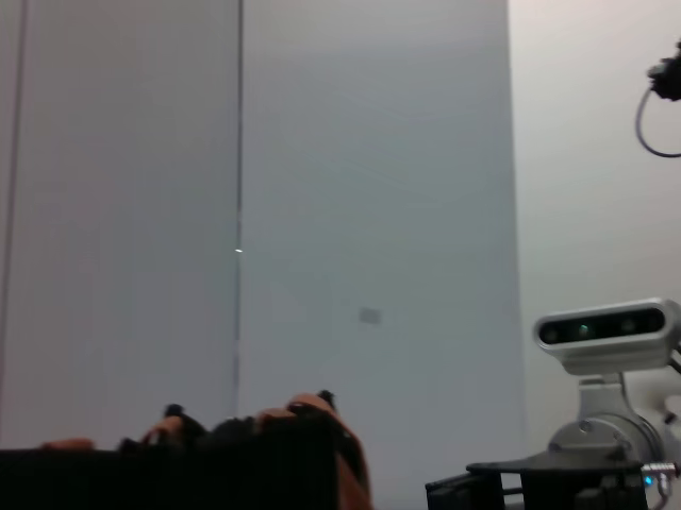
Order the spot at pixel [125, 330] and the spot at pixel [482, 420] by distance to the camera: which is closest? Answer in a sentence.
That's the spot at pixel [125, 330].
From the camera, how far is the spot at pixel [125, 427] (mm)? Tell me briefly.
720 millimetres, roughly.
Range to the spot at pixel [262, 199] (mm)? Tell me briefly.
951 millimetres from the camera.
